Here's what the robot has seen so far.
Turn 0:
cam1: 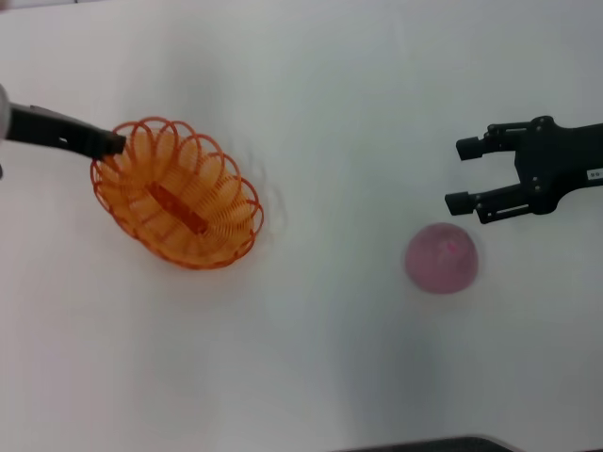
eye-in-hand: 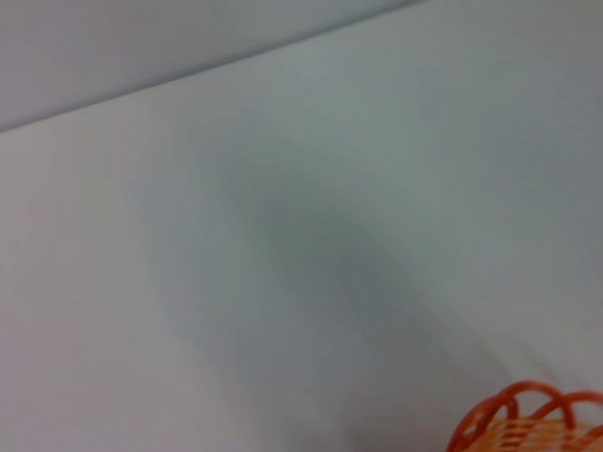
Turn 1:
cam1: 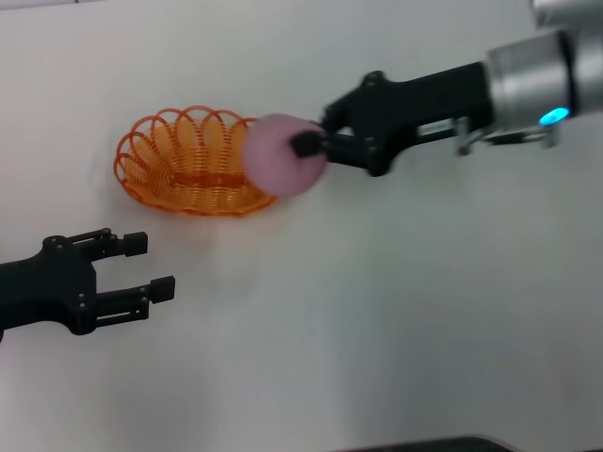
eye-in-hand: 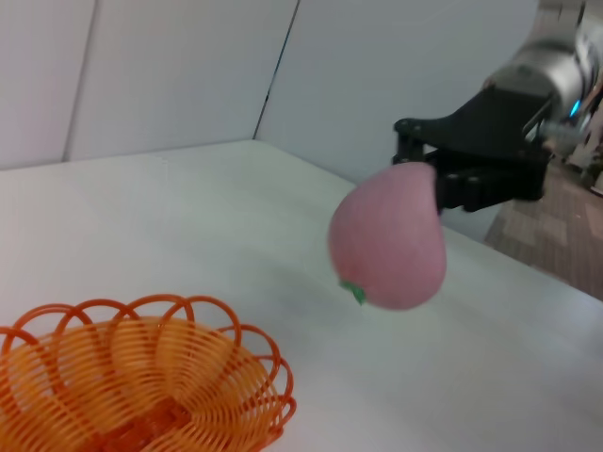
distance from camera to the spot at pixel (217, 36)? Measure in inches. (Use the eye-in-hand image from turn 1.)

27 inches

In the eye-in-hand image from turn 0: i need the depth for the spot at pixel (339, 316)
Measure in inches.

11 inches

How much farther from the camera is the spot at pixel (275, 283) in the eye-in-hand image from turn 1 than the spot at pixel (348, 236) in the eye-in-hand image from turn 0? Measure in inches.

7 inches

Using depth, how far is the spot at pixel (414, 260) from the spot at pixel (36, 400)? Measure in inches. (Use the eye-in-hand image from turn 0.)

7 inches

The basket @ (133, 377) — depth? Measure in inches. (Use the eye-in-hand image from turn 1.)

12 inches

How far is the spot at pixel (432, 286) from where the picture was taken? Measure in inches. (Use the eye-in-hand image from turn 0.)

11 inches

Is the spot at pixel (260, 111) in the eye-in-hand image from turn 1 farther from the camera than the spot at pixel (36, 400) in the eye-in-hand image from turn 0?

Yes

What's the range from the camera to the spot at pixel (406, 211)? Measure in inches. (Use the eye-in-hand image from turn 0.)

12 inches

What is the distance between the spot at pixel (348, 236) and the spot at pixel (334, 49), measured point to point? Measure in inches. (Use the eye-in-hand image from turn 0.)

6 inches

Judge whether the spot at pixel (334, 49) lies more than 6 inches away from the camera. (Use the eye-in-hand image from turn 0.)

Yes

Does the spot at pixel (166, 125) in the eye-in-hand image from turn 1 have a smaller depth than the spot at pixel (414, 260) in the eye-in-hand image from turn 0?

No

